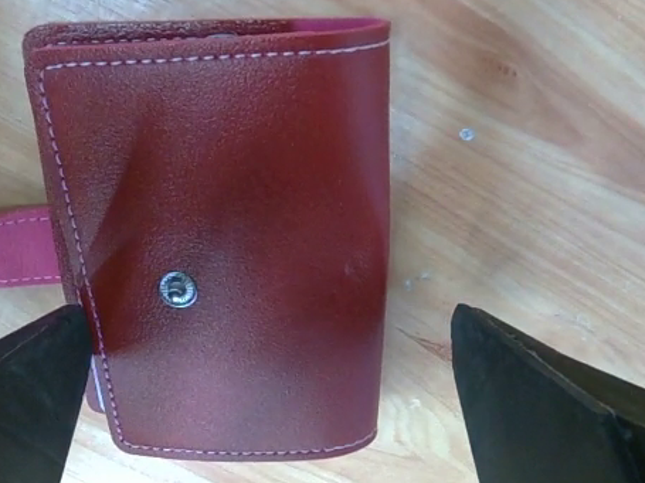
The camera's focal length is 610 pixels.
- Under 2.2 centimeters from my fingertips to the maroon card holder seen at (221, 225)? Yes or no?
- No.
